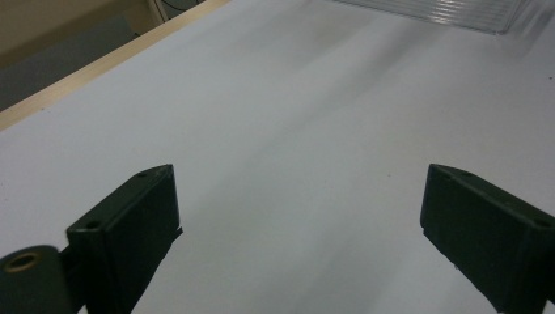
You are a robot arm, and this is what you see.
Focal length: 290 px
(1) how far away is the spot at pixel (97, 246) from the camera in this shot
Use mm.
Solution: Depth: 61 millimetres.
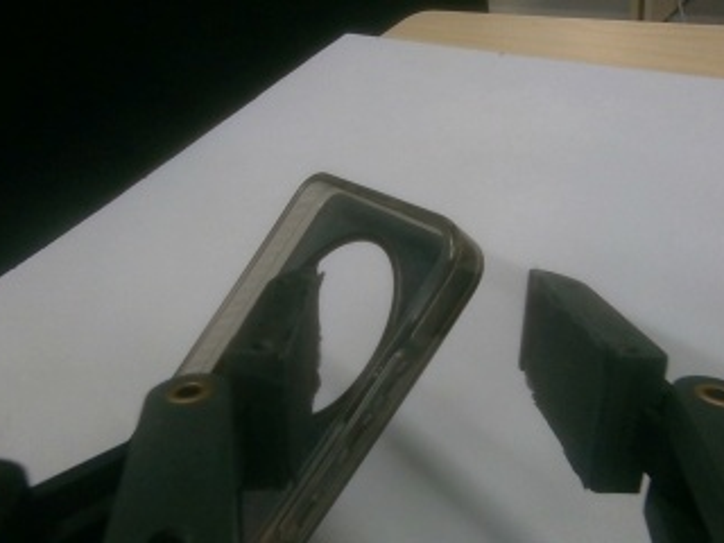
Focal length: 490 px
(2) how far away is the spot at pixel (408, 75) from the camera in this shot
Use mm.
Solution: Depth: 397 millimetres.
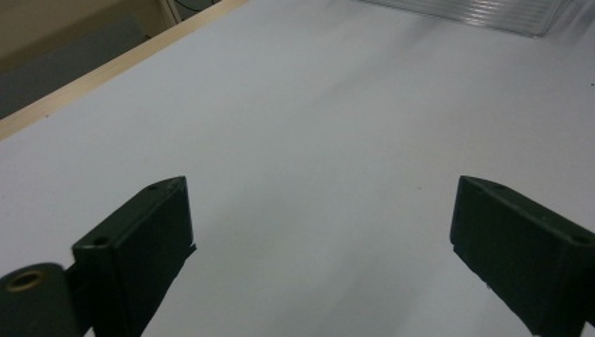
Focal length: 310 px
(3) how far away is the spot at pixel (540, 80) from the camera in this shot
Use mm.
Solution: Depth: 262 millimetres.
